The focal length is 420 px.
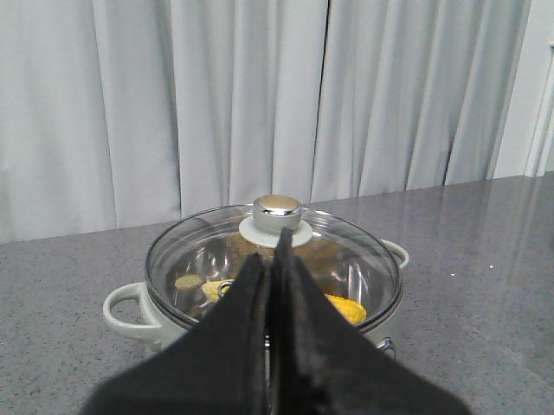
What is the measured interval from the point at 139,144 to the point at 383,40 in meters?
0.52

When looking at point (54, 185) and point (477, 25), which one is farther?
point (477, 25)

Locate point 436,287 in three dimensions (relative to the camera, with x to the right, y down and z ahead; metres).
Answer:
(0.234, 0.146, 0.629)

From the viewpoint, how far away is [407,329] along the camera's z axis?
0.53 meters

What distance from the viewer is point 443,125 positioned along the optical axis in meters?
1.02

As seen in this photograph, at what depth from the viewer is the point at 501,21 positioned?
3.223ft

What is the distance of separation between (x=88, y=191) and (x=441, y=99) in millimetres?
782

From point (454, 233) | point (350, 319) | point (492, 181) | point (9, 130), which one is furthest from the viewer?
point (492, 181)

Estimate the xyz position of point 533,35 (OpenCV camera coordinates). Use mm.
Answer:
(614, -366, 1026)

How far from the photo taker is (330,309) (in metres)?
0.09

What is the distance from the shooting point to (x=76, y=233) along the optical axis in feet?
2.48

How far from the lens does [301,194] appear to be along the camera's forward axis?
927mm

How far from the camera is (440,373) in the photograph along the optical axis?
18.35 inches

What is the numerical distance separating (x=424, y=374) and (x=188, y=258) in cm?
28.4

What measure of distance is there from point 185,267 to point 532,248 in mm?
639

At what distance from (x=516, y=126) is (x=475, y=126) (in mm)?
141

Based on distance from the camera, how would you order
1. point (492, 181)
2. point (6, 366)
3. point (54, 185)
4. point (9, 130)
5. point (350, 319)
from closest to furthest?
point (350, 319) < point (6, 366) < point (9, 130) < point (54, 185) < point (492, 181)

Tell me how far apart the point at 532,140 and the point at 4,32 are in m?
1.21

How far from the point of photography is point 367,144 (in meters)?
0.95

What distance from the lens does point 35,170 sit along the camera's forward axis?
27.66 inches

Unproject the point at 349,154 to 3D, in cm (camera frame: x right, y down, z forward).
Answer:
(15.8, -7.5, 93.7)

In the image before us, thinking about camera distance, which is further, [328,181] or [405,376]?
[328,181]

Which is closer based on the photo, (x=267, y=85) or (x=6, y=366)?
(x=6, y=366)
